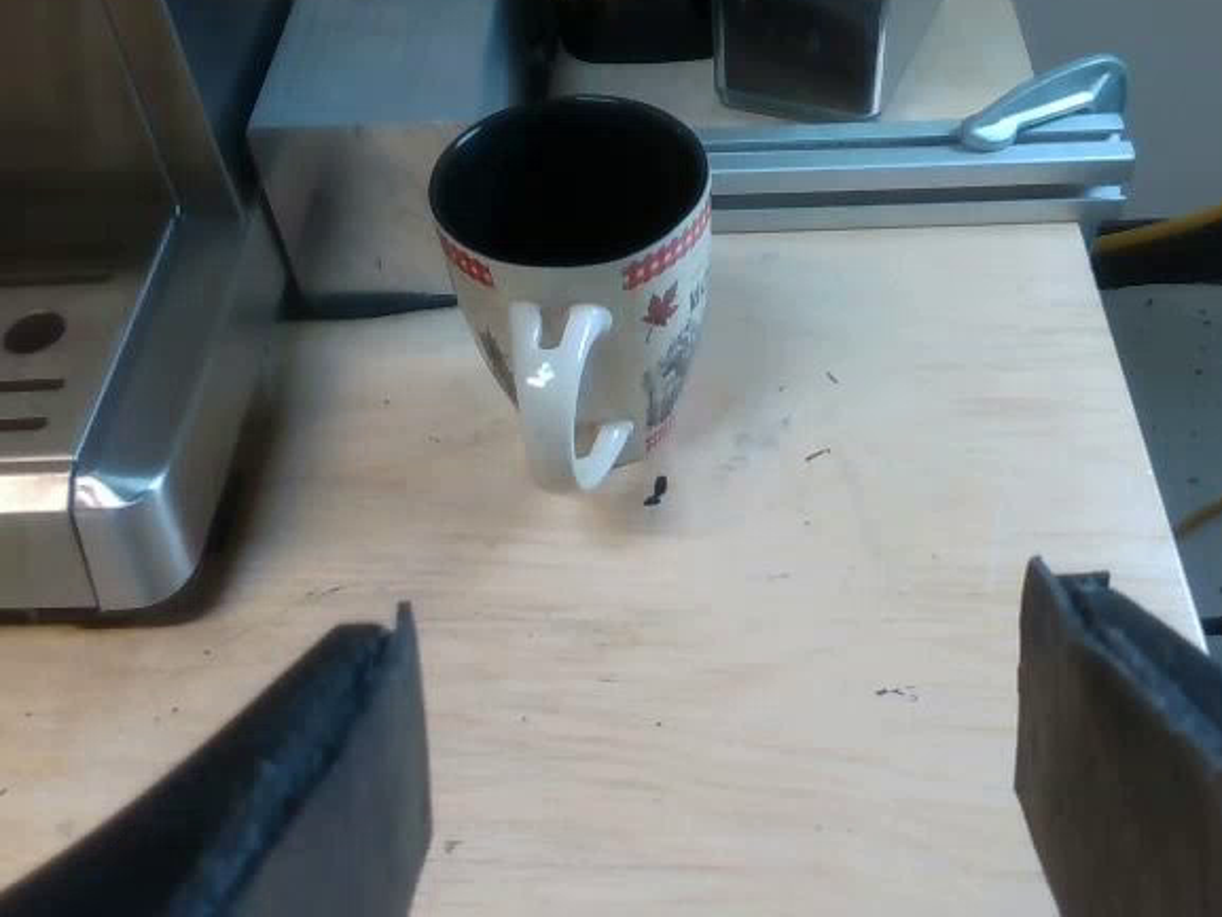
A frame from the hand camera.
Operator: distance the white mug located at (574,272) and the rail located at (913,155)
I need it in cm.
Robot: 20.3 cm.
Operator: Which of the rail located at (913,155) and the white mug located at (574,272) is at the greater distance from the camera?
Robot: The rail.
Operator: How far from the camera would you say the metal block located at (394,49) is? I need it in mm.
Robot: 458 mm.
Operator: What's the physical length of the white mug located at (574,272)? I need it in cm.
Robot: 12.0 cm.
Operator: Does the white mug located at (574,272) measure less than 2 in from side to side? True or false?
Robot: False.
